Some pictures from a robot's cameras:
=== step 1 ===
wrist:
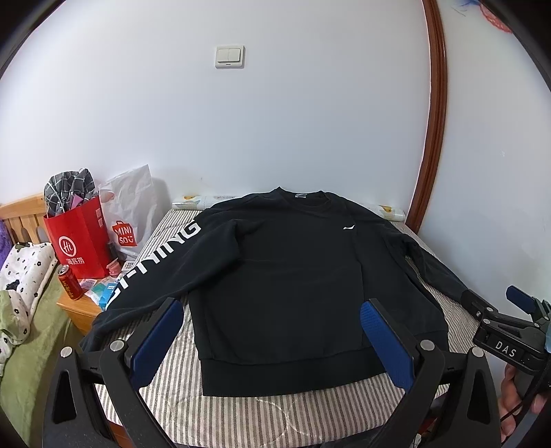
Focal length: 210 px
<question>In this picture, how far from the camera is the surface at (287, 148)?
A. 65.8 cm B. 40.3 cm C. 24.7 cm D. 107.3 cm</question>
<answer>A</answer>
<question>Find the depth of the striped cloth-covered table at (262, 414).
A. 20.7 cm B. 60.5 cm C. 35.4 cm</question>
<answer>A</answer>
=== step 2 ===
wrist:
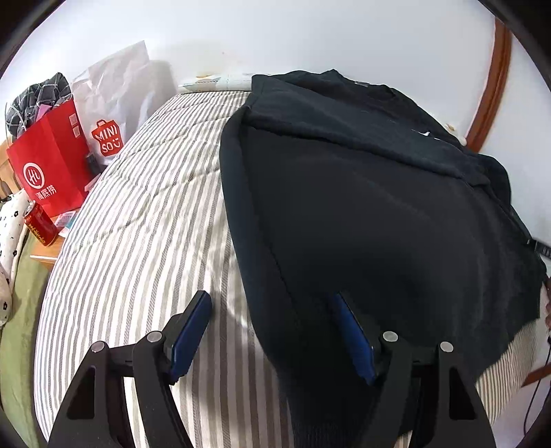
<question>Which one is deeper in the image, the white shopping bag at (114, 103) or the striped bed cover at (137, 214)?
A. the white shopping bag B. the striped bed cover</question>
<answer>A</answer>
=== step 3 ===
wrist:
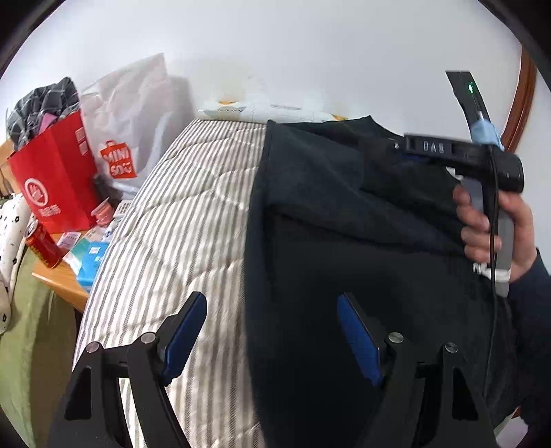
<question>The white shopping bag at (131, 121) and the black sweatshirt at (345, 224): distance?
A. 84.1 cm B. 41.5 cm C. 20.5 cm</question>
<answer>B</answer>
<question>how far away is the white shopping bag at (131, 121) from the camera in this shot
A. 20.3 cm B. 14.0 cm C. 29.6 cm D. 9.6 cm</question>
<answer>C</answer>
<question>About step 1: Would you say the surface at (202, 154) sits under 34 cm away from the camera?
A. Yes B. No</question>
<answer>B</answer>
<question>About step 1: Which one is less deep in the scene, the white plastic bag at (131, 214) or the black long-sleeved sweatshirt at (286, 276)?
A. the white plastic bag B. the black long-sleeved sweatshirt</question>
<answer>B</answer>
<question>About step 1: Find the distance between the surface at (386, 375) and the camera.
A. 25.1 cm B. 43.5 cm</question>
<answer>A</answer>
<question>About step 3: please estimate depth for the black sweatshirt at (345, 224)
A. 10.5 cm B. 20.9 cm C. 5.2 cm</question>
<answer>B</answer>
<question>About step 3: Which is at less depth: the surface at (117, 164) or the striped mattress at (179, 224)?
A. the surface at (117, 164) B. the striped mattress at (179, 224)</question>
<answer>B</answer>
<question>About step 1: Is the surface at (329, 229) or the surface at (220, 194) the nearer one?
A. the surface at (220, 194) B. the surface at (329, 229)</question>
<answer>B</answer>
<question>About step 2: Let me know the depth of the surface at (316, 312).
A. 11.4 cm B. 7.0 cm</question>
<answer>A</answer>
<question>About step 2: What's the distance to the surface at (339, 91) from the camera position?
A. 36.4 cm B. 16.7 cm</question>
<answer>A</answer>
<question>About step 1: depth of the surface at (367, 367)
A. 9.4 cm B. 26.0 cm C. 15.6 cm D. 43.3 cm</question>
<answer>B</answer>
